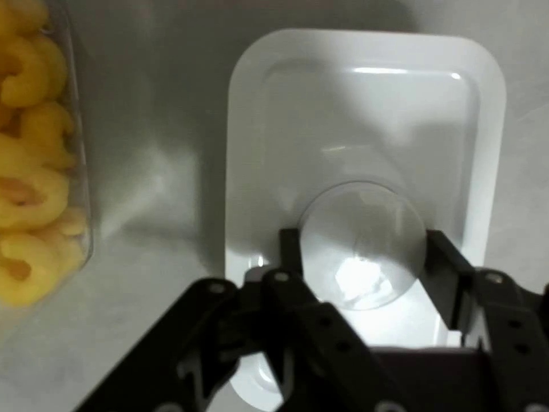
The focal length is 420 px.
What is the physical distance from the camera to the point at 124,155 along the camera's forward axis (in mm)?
234

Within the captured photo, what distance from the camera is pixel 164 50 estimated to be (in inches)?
8.52

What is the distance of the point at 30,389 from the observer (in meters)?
0.286

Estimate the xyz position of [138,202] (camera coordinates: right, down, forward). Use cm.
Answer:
(-7.8, -0.2, 24.3)

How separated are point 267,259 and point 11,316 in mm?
195

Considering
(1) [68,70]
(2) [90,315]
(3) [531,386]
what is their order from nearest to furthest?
(3) [531,386], (1) [68,70], (2) [90,315]

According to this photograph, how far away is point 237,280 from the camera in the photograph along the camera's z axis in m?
0.173

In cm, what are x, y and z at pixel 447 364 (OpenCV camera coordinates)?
(3.8, 3.5, 9.0)

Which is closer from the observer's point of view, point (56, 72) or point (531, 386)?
point (531, 386)

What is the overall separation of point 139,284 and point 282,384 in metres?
0.171

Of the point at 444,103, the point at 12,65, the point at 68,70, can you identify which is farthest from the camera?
the point at 68,70

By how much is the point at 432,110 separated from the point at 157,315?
7.89 inches

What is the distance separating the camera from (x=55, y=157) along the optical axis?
0.206 m

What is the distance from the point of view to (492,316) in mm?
97

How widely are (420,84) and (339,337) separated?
0.355 feet

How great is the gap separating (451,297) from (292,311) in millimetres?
65

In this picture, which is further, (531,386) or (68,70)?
(68,70)

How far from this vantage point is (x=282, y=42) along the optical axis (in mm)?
153

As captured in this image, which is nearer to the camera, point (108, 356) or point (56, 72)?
point (56, 72)

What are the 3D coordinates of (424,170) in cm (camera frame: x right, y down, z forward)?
(6.0, -1.4, 16.5)

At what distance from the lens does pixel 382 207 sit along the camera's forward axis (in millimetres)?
160

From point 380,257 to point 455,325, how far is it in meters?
0.038

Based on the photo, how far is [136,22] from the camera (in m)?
0.213
